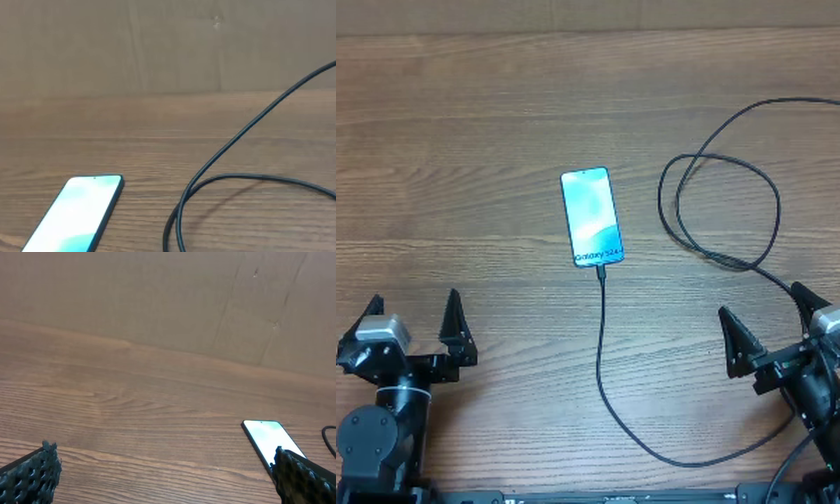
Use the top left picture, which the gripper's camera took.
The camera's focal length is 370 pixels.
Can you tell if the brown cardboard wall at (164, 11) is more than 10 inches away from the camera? Yes.
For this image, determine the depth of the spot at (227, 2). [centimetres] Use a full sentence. The camera is separated from the spot at (227, 2) by 58.1 centimetres.
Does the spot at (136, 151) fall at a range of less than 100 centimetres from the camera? Yes.
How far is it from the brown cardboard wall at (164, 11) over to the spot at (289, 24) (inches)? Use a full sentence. As the crow flies, the brown cardboard wall at (164, 11) to the spot at (289, 24) is 7.8 inches.
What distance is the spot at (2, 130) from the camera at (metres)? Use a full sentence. In camera coordinates, the spot at (2, 130) has a depth of 0.663 metres.
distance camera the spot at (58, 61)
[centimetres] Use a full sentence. The spot at (58, 61) lies at roughly 72.8 centimetres from the camera.
